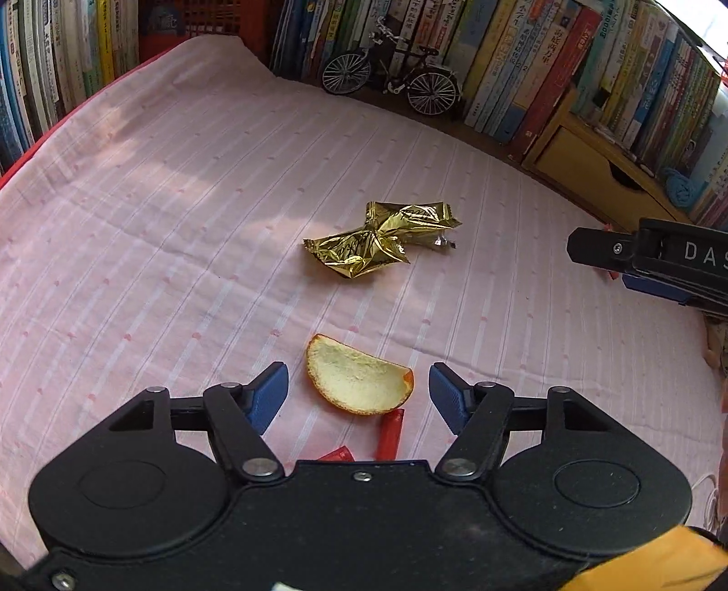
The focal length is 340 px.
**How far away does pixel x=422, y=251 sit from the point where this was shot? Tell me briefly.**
Roughly 27.4 cm.

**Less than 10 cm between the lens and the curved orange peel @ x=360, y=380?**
no

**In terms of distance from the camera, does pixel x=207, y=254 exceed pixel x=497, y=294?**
no

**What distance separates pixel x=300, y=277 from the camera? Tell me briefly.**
I'd say 23.8 cm.

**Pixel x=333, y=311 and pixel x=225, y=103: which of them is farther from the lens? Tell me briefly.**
Pixel x=225, y=103 is deeper.

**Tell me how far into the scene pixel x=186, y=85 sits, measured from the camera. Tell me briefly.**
About 31.1 cm from the camera.

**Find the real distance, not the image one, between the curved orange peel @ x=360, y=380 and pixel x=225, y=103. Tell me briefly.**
approx 33.4 cm

